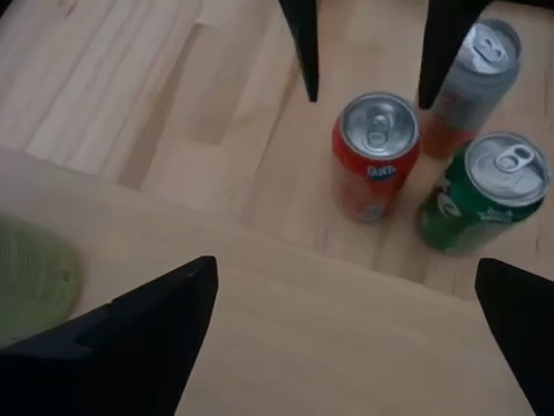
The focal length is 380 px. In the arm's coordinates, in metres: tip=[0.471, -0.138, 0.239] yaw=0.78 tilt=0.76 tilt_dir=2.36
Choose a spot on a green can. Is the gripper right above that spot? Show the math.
Green can: pixel (487, 195)
Going straight down, the gripper lands at: (339, 318)
Error right in the image ~ 0.096 m
Error up in the image ~ 0.077 m
Image right, in the arm's axes = (cos(yaw), sin(yaw)) = (cos(0.78), sin(0.78)) = (0.711, 0.703)
Image up, in the arm's axes = (-sin(yaw), cos(yaw)) = (-0.703, 0.711)
Move = error right * image right + error up * image up = 0.096 * (0.711, 0.703) + 0.077 * (-0.703, 0.711) = (0.014, 0.122) m
New position = tip + move = (0.471, -0.138) + (0.014, 0.122) = (0.485, -0.016) m
Distance to move = sqrt(0.014**2 + 0.122**2) = 0.123 m
Lined up (within 0.02 m)? 0.123 >= 0.02, so no
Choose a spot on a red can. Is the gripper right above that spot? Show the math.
Red can: pixel (376, 126)
Going straight down, the gripper lands at: (339, 318)
Error right in the image ~ 0.029 m
Error up in the image ~ 0.127 m
Image right, in the arm's axes = (cos(yaw), sin(yaw)) = (cos(0.78), sin(0.78)) = (0.711, 0.703)
Image up, in the arm's axes = (-sin(yaw), cos(yaw)) = (-0.703, 0.711)
Move = error right * image right + error up * image up = 0.029 * (0.711, 0.703) + 0.127 * (-0.703, 0.711) = (-0.069, 0.111) m
New position = tip + move = (0.471, -0.138) + (-0.069, 0.111) = (0.402, -0.027) m
Distance to move = sqrt((-0.069)**2 + 0.111**2) = 0.131 m
Lined up (within 0.02 m)? 0.131 >= 0.02, so no
